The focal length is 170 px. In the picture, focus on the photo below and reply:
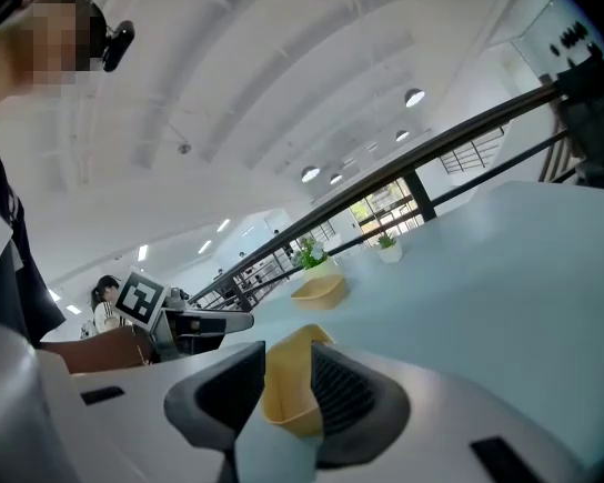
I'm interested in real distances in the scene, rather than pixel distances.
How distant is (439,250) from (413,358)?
288 millimetres

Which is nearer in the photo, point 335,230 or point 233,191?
point 233,191

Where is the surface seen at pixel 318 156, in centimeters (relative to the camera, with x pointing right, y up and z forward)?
(58.8, 301.5, 565.3)

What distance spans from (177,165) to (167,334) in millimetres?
3920

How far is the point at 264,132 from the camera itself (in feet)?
12.23

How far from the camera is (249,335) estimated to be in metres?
0.47

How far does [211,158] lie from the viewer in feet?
11.18

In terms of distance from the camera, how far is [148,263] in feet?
12.94

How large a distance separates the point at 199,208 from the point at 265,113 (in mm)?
2477

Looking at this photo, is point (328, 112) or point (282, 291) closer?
point (282, 291)

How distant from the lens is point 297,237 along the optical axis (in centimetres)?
92.4

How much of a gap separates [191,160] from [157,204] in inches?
57.62

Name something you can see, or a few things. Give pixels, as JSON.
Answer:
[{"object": "container", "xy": [289, 390]}]

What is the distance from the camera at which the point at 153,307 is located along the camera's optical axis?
14.3 centimetres

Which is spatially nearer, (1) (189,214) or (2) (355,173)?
(1) (189,214)

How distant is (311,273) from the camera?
0.55 meters

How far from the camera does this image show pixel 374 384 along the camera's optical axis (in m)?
0.06

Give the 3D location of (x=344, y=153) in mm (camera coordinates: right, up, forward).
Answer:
(1540, 3141, 5669)
